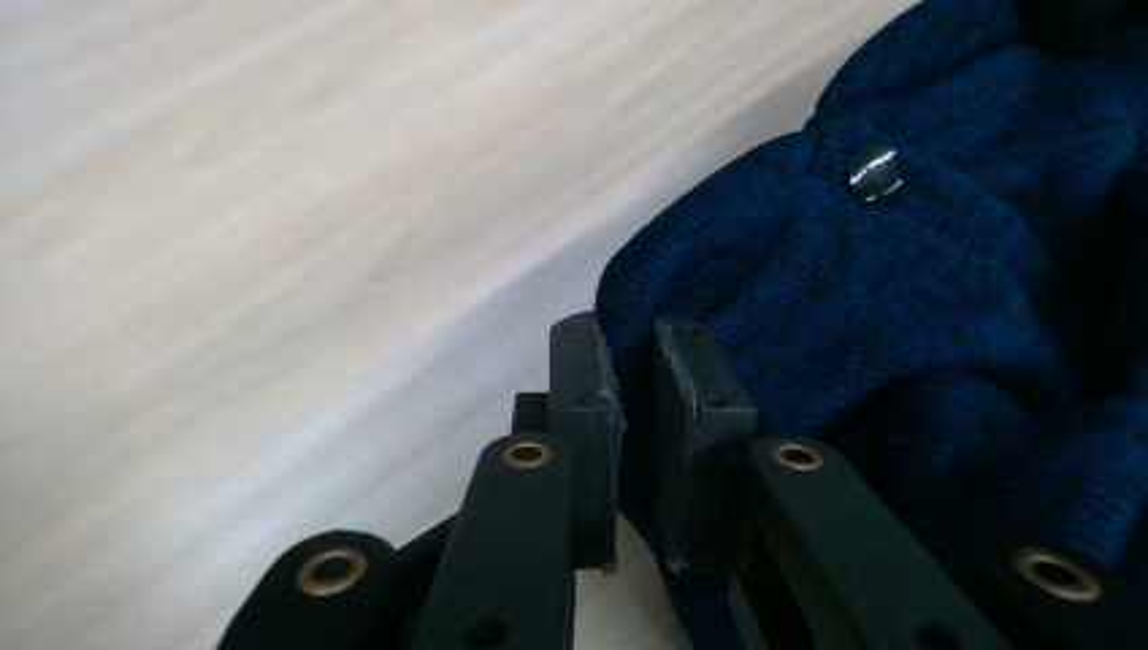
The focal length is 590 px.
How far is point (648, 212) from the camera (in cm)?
18.8
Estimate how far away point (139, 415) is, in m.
0.153
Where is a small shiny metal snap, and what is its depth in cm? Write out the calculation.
Location: (875, 177)
Edge pixels: (869, 147), (879, 200)
Size in pixels = √((879 - 869)² + (200 - 147)²) = 54 px
Real size ≈ 1.0 cm
Distance = focal length · real size / size in pixels = 590 · 1.0 / 54 = 10.9 cm
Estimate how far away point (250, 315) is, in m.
0.165
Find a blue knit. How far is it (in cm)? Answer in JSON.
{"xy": [951, 310], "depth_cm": 10.1}
